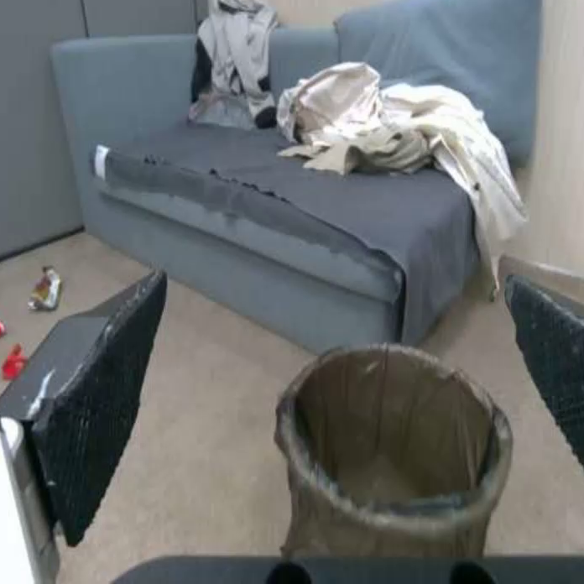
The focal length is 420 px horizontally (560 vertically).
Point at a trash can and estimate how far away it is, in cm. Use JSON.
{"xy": [397, 446], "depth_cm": 59.3}
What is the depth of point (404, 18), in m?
1.256
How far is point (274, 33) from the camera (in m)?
1.563
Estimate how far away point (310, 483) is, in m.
0.404
